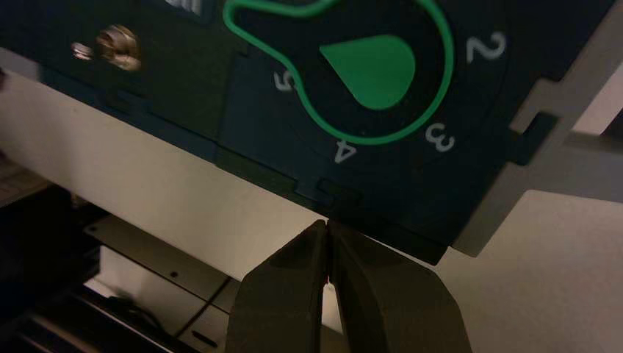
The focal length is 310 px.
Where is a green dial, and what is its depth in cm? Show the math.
Position in the image: (371, 70)
Opposite edges: (341, 80), (415, 66)
Size in pixels = √((415 - 341)² + (80 - 66)²) = 75 px
Actual size ≈ 1.9 cm
Depth = focal length · actual size / size in pixels = 310 · 1.9 / 75 = 7.9 cm
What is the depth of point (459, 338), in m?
0.069
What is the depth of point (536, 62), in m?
0.087
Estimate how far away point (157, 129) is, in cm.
13.7
